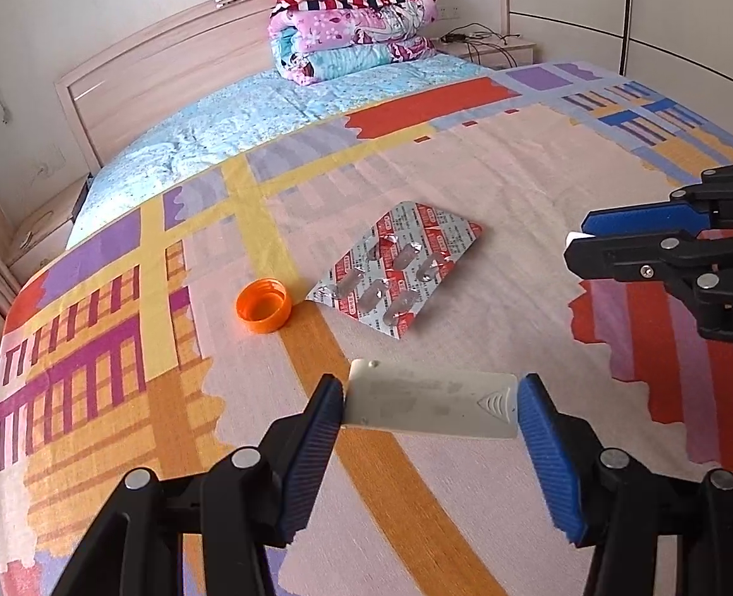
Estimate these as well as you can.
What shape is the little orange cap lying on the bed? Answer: Round, like a short cylinder
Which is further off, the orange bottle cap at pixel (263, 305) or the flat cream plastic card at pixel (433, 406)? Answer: the orange bottle cap
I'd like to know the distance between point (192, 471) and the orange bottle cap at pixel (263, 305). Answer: 9.9cm
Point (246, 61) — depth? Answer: 151.7cm
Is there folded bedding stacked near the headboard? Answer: Yes, there is.
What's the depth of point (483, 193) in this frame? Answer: 24.6cm
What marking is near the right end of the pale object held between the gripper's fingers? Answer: It has a set of nested curved lines forming a fan-like, pointed mark.
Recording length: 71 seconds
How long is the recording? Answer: The recording is 71 seconds long.
